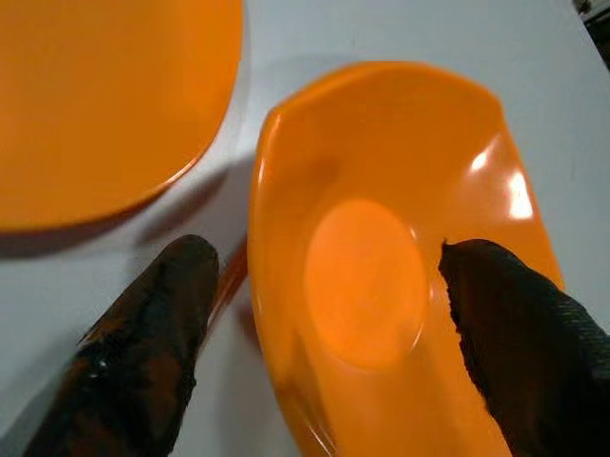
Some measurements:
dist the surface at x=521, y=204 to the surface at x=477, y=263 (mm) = 139
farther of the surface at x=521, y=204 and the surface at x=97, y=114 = surface at x=521, y=204
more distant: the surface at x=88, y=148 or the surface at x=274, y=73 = surface at x=274, y=73
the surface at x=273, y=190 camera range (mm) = 113
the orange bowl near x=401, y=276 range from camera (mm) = 204
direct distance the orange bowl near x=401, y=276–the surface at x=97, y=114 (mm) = 157
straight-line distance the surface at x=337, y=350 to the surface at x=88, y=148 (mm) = 129
